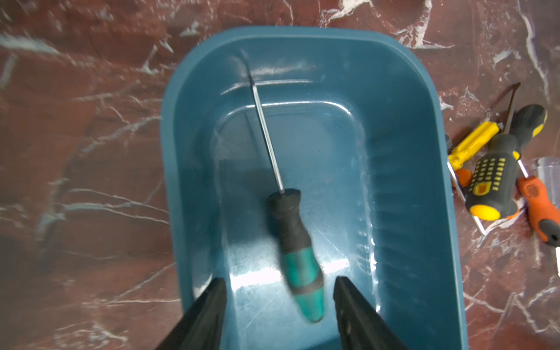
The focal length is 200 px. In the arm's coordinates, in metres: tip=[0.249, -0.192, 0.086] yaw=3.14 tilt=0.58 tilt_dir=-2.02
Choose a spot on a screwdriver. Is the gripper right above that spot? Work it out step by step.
Screwdriver: at (290, 224)
Spot straight below the gripper: (257, 245)
Gap right in the picture ≈ 0.020 m
Gap up in the picture ≈ 0.018 m
Picture right, in the arm's axes = (cos(yaw), sin(yaw)) = (cos(3.14), sin(3.14)) = (-1.000, 0.002)
Picture up, in the arm's axes = (-sin(yaw), cos(yaw)) = (-0.002, -1.000)
Move = gap right × picture right + gap up × picture up = 0.020 × (-1.000, 0.002) + 0.018 × (-0.002, -1.000) = (-0.020, -0.018) m
New position = tip + move = (0.249, -0.192) + (-0.020, -0.018) = (0.229, -0.210) m
Distance to move = √((-0.020)² + (-0.018)²) = 0.027 m
Lined up (within 0.02 m)? 0.027 ≥ 0.02, so no
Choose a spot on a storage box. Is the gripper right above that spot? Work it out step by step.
Storage box: at (409, 182)
Spot straight below the gripper: (257, 245)
Gap right in the picture ≈ 0.109 m
Gap up in the picture ≈ 0.046 m
Picture right, in the arm's axes = (cos(yaw), sin(yaw)) = (cos(3.14), sin(3.14)) = (-1.000, 0.002)
Picture up, in the arm's axes = (-sin(yaw), cos(yaw)) = (-0.002, -1.000)
Move = gap right × picture right + gap up × picture up = 0.109 × (-1.000, 0.002) + 0.046 × (-0.002, -1.000) = (-0.109, -0.046) m
New position = tip + move = (0.249, -0.192) + (-0.109, -0.046) = (0.140, -0.238) m
Distance to move = √((-0.109)² + (-0.046)²) = 0.118 m
Lined up (within 0.02 m)? 0.118 ≥ 0.02, so no
